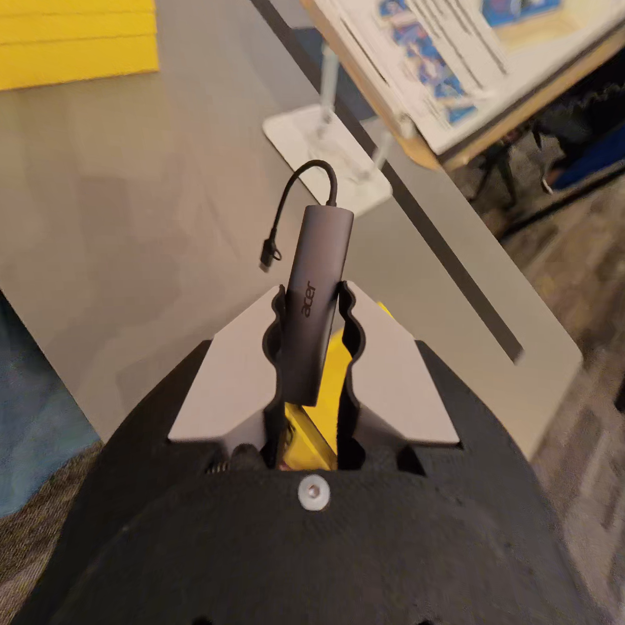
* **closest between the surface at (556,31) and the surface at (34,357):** surface at (556,31)
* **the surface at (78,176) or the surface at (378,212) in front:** surface at (78,176)
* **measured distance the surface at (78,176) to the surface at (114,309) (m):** 0.19
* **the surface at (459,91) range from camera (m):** 0.29
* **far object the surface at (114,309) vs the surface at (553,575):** surface at (114,309)
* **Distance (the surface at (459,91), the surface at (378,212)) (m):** 0.21
